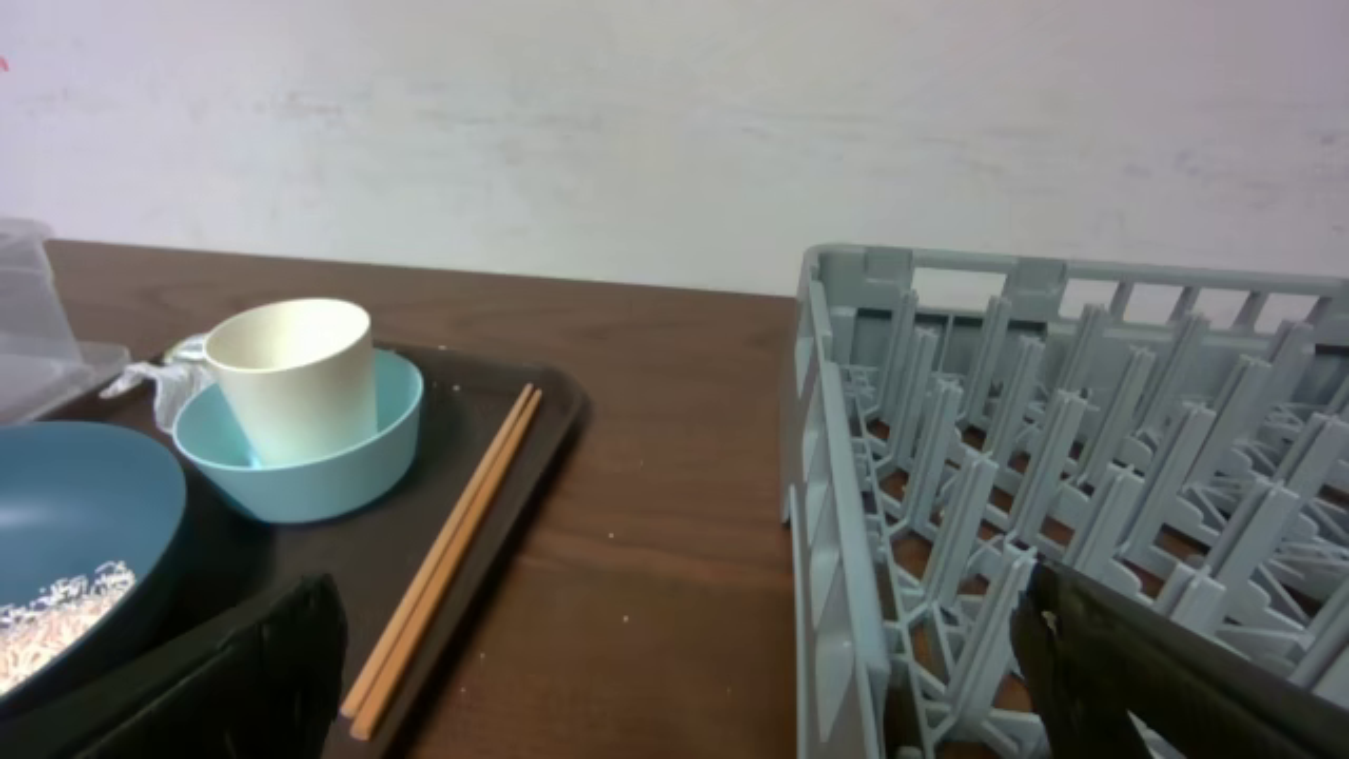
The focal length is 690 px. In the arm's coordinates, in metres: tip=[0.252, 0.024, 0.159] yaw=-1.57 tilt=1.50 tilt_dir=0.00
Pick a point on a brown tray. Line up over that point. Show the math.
Brown tray: pixel (363, 547)
Going straight down, the gripper lands: below the picture
Gap right in the picture ≈ -0.149 m
Gap up in the picture ≈ 0.183 m
Picture right, in the arm's axes = (cos(yaw), sin(yaw)) = (cos(-1.57), sin(-1.57)) = (0.001, -1.000)
Picture up, in the arm's axes = (-sin(yaw), cos(yaw)) = (1.000, 0.001)
Move = gap right × picture right + gap up × picture up = -0.149 × (0.001, -1.000) + 0.183 × (1.000, 0.001) = (0.183, 0.149) m
Target = tip + move = (0.252, 0.024) + (0.183, 0.149) = (0.435, 0.173) m
Length of the move = √(0.183² + 0.149²) = 0.236 m
Lined up to begin with (within 0.02 m)? 0.236 ≥ 0.02, so no
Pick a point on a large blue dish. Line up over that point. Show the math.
Large blue dish: pixel (91, 477)
Going straight down, the gripper lands: below the picture
Gap right in the picture ≈ -0.278 m
Gap up in the picture ≈ 0.193 m
Picture right, in the arm's axes = (cos(yaw), sin(yaw)) = (cos(-1.57), sin(-1.57)) = (0.001, -1.000)
Picture up, in the arm's axes = (-sin(yaw), cos(yaw)) = (1.000, 0.001)
Move = gap right × picture right + gap up × picture up = -0.278 × (0.001, -1.000) + 0.193 × (1.000, 0.001) = (0.193, 0.278) m
Target = tip + move = (0.252, 0.024) + (0.193, 0.278) = (0.445, 0.302) m
Length of the move = √(0.193² + 0.278²) = 0.338 m
Lined up to begin with (within 0.02 m)? 0.338 ≥ 0.02, so no
